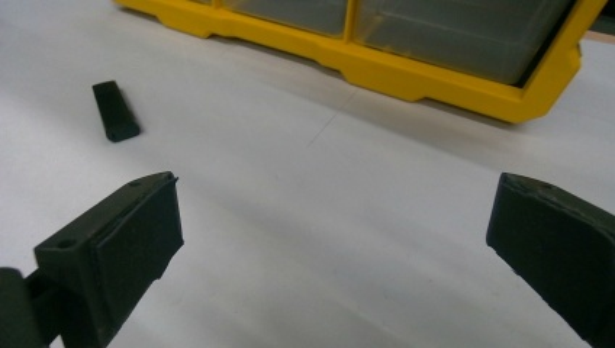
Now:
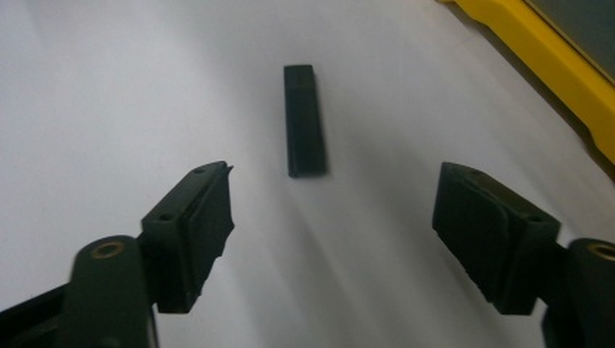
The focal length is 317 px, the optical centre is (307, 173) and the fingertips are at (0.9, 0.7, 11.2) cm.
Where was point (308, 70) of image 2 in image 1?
[111, 83]
